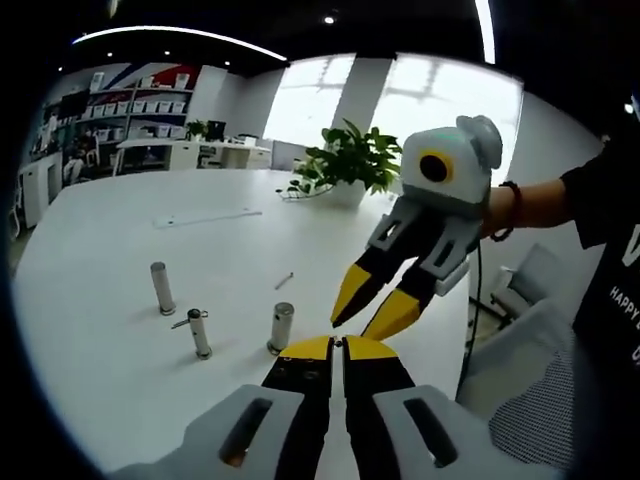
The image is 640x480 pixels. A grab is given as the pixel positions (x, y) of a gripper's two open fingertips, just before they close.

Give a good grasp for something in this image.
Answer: [[170, 346], [223, 326]]

